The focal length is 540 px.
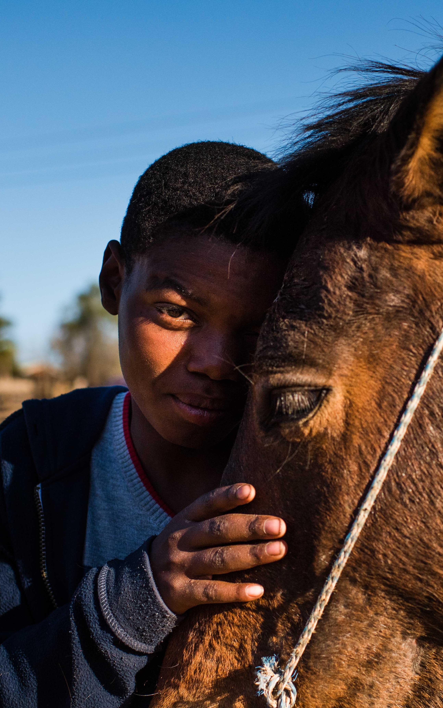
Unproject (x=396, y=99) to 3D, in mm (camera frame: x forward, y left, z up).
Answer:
(1543, -499, 727)

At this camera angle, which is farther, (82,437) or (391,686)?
(82,437)

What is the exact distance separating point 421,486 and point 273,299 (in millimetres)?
836

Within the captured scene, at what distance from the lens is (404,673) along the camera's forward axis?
4.47 ft

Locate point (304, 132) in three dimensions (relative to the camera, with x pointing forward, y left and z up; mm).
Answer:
(1709, -262, 702)

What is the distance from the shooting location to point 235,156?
2.09 m

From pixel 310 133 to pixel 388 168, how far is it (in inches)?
19.3

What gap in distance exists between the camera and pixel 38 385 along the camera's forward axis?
23594mm

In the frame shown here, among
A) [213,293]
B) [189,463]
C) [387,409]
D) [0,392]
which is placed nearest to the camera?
[387,409]

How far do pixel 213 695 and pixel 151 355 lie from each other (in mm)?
1032

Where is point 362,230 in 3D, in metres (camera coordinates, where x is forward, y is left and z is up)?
(1.33, -0.35, 0.31)

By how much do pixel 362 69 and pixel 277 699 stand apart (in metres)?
1.88

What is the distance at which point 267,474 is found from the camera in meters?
1.39

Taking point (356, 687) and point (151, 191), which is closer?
point (356, 687)

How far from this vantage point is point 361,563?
4.21 feet

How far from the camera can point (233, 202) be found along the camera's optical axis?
1.75 metres

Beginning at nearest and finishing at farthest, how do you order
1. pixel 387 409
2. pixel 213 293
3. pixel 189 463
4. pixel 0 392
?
pixel 387 409
pixel 213 293
pixel 189 463
pixel 0 392

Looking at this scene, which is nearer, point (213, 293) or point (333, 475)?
point (333, 475)

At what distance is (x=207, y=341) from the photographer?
1817 millimetres

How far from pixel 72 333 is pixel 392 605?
125ft

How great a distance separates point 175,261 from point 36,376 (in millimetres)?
28756

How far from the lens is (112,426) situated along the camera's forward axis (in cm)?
248

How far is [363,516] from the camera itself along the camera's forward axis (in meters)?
1.24
